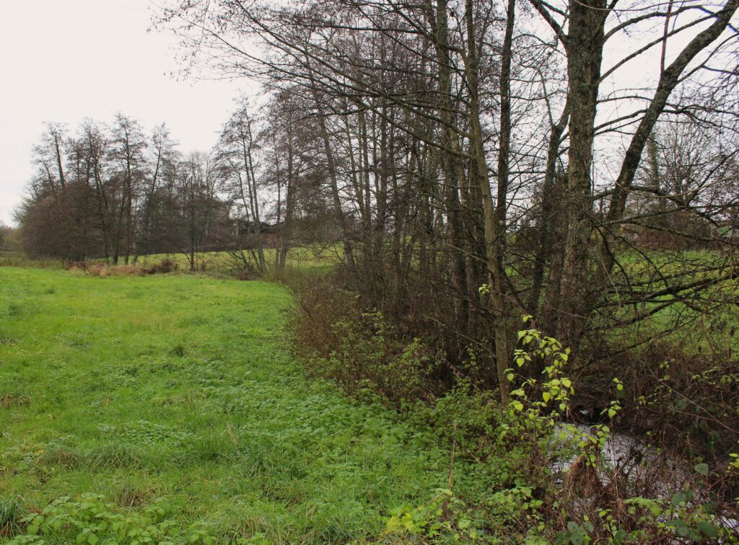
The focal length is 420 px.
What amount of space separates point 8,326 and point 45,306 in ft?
8.20

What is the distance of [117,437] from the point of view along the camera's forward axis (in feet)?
16.4

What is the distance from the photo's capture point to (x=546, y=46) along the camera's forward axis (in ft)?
17.7

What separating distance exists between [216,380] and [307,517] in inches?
171

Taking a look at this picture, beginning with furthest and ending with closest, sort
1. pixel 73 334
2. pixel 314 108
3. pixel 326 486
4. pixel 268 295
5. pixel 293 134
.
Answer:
1. pixel 268 295
2. pixel 293 134
3. pixel 73 334
4. pixel 314 108
5. pixel 326 486

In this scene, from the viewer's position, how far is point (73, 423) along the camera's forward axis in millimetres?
5418

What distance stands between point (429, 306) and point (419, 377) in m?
1.56

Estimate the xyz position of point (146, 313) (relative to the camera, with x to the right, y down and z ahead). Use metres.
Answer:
(-6.61, 1.21, 12.37)

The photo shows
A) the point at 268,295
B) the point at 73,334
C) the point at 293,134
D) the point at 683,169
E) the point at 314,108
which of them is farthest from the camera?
the point at 268,295

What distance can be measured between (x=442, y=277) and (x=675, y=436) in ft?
11.7

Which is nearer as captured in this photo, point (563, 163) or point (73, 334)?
point (563, 163)

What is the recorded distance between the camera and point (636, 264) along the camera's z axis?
4.99 m

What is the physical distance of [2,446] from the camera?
4676mm

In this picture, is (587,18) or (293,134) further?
(293,134)

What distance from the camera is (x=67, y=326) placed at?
33.4ft

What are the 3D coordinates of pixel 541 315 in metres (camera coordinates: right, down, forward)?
(2.21, 0.55, 5.37)

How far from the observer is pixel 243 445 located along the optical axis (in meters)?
4.70

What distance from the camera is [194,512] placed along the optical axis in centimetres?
352

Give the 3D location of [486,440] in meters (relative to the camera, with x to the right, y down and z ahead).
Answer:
(1.26, 1.80, 4.48)

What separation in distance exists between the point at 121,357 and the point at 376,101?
7243mm

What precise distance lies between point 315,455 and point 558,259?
3.83m

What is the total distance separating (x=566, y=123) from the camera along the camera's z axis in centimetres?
681
